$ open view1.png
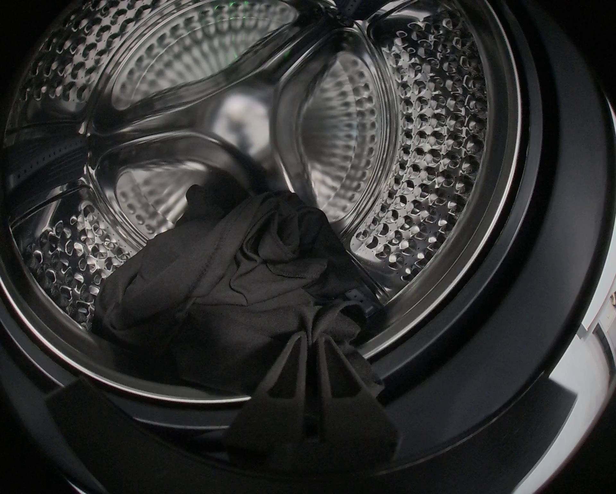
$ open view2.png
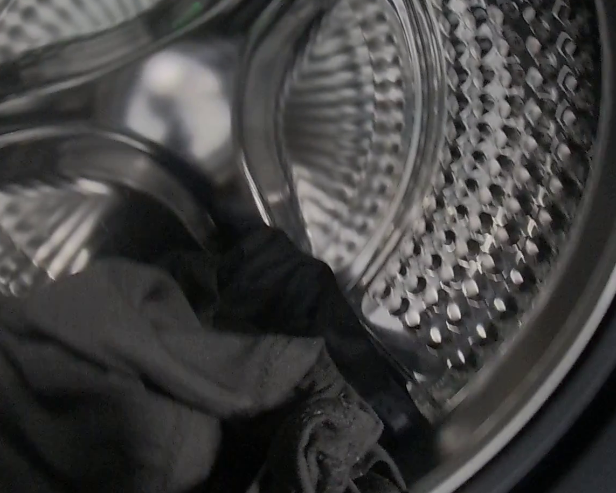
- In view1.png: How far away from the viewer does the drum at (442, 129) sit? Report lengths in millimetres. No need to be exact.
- 158 millimeters.
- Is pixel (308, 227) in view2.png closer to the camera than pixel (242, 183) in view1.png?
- No.
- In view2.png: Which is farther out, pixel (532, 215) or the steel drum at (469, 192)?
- The steel drum at (469, 192).
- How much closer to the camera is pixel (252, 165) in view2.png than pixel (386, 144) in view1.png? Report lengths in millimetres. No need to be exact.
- 57 millimeters.
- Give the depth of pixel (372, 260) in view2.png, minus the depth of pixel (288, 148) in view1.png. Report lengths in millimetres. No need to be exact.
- 134 millimeters.
